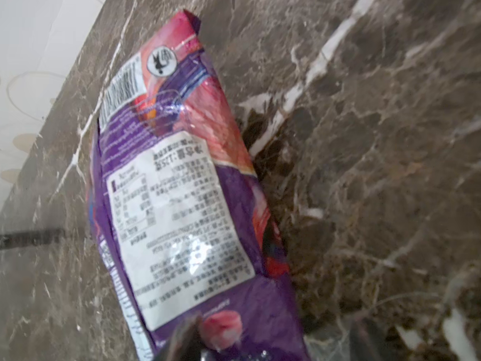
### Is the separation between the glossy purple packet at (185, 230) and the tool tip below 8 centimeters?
yep

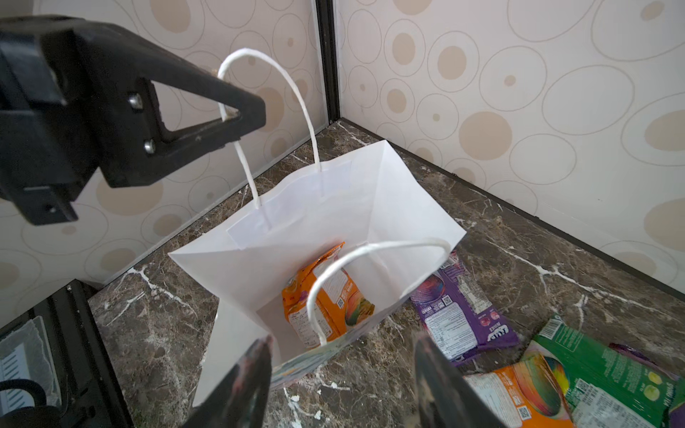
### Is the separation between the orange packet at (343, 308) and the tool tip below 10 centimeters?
nope

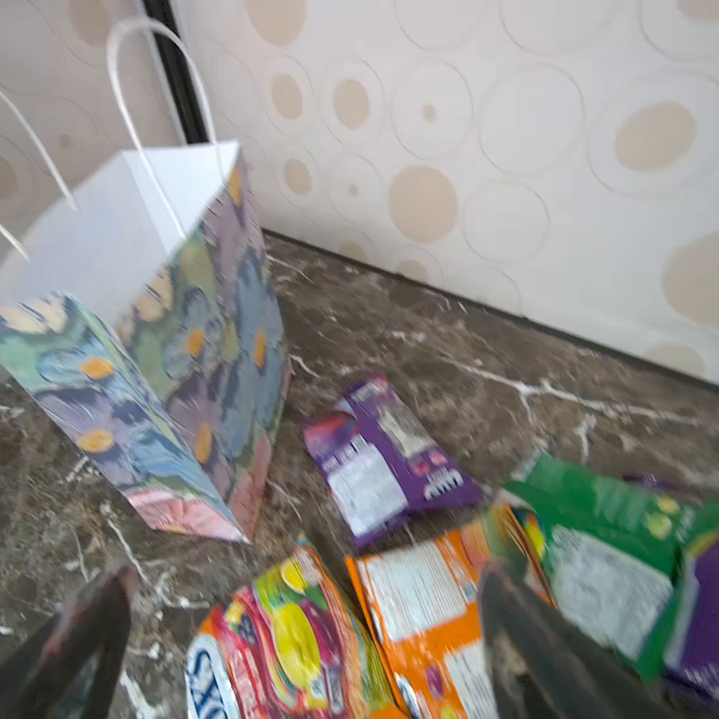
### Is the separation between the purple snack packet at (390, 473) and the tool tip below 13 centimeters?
nope

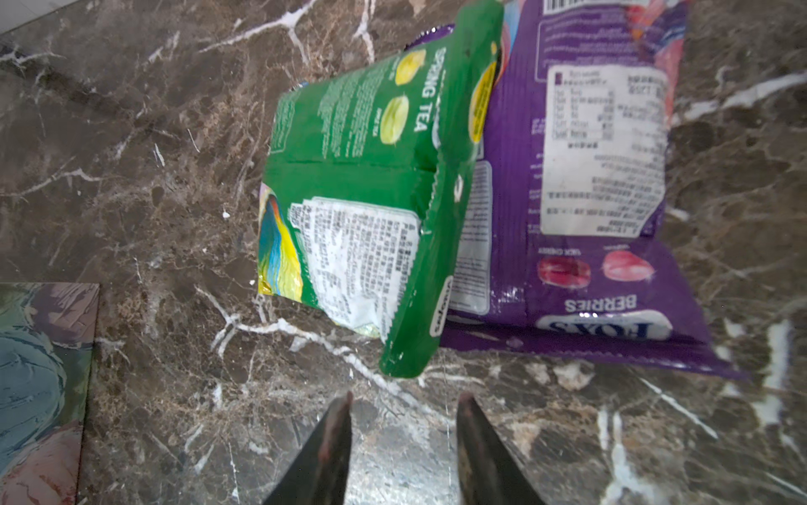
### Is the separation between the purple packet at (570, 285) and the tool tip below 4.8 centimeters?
nope

